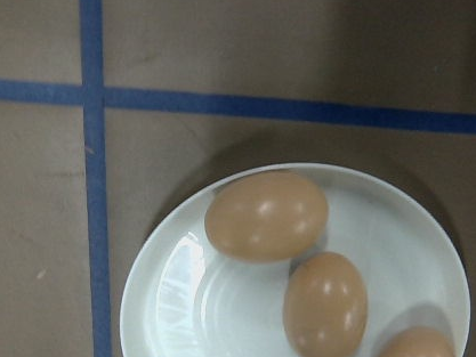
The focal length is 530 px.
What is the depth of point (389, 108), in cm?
25.9
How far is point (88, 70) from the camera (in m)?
0.247
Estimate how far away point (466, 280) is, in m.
0.293
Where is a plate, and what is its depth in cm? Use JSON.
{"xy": [203, 351], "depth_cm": 29.7}
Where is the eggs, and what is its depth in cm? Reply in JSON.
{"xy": [324, 307], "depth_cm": 25.8}
